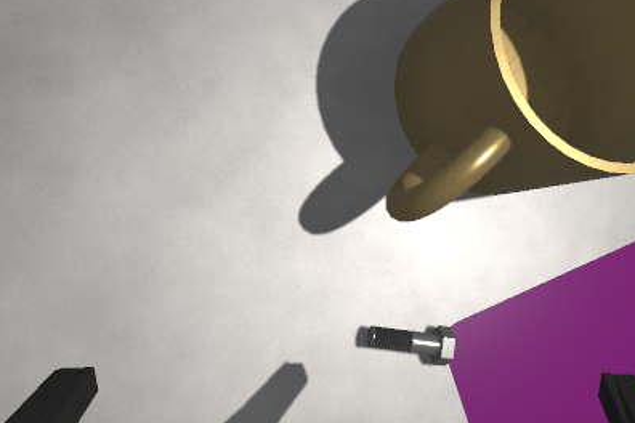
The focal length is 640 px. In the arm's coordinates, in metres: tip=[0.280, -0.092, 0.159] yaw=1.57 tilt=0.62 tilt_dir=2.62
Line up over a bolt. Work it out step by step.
Bolt: at (416, 342)
Spot straight below the gripper: (277, 326)
Error right in the image ≈ 0.049 m
Error up in the image ≈ -0.006 m
Image right, in the arm's axes = (cos(yaw), sin(yaw)) = (cos(1.57), sin(1.57)) = (0.001, 1.000)
Image up, in the arm's axes = (-sin(yaw), cos(yaw)) = (-1.000, 0.001)
Move = error right × image right + error up × image up = 0.049 × (0.001, 1.000) + (-0.006) × (-1.000, 0.001) = (0.006, 0.049) m
Target = tip + move = (0.280, -0.092) + (0.006, 0.049) = (0.286, -0.043) m
Distance to move = √(0.006² + 0.049²) = 0.049 m
Lined up before moving (within 0.02 m)? 0.049 ≥ 0.02, so no
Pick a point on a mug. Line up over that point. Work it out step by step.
Mug: at (573, 55)
Spot straight below the gripper: (277, 326)
Error right in the image ≈ 0.120 m
Error up in the image ≈ 0.111 m
Image right, in the arm's axes = (cos(yaw), sin(yaw)) = (cos(1.57), sin(1.57)) = (0.001, 1.000)
Image up, in the arm's axes = (-sin(yaw), cos(yaw)) = (-1.000, 0.001)
Move = error right × image right + error up × image up = 0.120 × (0.001, 1.000) + 0.111 × (-1.000, 0.001) = (-0.111, 0.120) m
Target = tip + move = (0.280, -0.092) + (-0.111, 0.120) = (0.169, 0.028) m
Distance to move = √((-0.111)² + 0.120²) = 0.163 m
Lined up before moving (within 0.02 m)? 0.163 ≥ 0.02, so no
